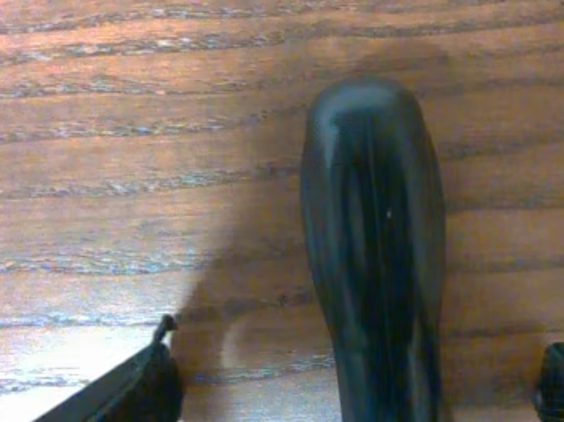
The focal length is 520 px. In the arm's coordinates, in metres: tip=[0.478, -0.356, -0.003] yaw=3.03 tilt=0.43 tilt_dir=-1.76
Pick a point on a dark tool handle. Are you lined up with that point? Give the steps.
Dark tool handle: pixel (369, 168)
Going straight down, the gripper lands at: (355, 387)
Gap right in the image ≈ 0.002 m
Gap up in the image ≈ 0.039 m
Image right, in the arm's axes = (cos(yaw), sin(yaw)) = (cos(3.03), sin(3.03)) = (-0.994, 0.111)
Image up, in the arm's axes = (-sin(yaw), cos(yaw)) = (-0.111, -0.994)
Move = gap right · image right + gap up · image up = 0.002 · (-0.994, 0.111) + 0.039 · (-0.111, -0.994) = (-0.006, -0.039) m
Goal = tip + move = (0.478, -0.356) + (-0.006, -0.039) = (0.472, -0.395) m
Distance to move = √((-0.006)² + (-0.039)²) = 0.039 m
Lined up (within 0.02 m)? 0.039 ≥ 0.02, so no
